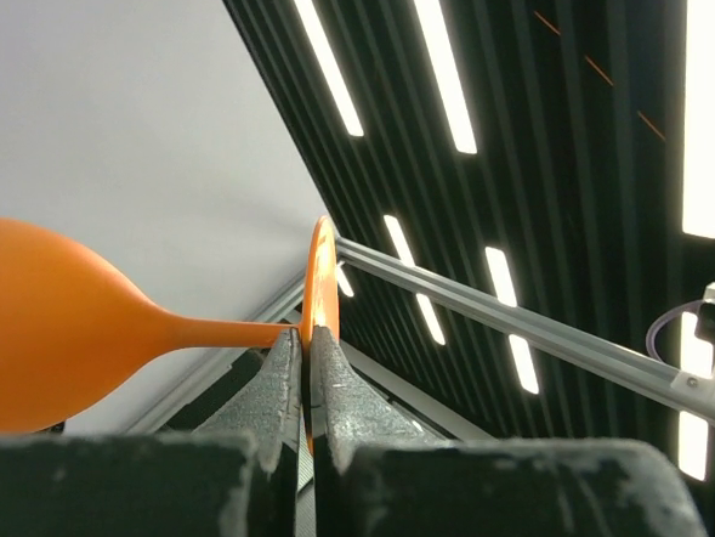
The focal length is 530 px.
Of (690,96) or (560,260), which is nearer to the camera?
(690,96)

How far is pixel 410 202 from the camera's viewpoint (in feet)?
9.582

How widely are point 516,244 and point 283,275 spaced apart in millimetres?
1796

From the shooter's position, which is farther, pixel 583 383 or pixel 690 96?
pixel 583 383

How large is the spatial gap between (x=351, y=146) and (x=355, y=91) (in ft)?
1.317

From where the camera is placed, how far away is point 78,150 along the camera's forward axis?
66.5 cm

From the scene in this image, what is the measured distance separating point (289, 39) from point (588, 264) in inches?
71.36

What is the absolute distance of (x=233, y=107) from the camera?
78.3 cm

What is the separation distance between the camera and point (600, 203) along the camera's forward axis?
2.031 meters

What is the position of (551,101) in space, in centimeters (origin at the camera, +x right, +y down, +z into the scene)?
(67.5, -58.5, 188.4)

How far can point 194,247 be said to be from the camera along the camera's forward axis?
0.811 m

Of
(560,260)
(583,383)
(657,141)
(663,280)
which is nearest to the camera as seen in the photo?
(657,141)

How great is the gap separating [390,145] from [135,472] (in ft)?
9.055

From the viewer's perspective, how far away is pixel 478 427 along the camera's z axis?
4.270m

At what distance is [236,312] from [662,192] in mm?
1660

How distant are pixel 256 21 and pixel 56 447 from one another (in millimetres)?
3127

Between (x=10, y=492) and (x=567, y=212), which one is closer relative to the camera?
(x=10, y=492)

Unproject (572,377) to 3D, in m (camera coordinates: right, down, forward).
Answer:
(1.183, 0.603, 3.001)

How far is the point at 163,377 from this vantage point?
84.7cm

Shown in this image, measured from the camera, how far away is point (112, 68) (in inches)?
26.07

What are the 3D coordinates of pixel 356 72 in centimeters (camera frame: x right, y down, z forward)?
(-1.1, -94.0, 251.3)

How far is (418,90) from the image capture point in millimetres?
2277

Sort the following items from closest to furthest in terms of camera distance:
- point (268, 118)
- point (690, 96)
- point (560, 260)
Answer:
point (268, 118)
point (690, 96)
point (560, 260)
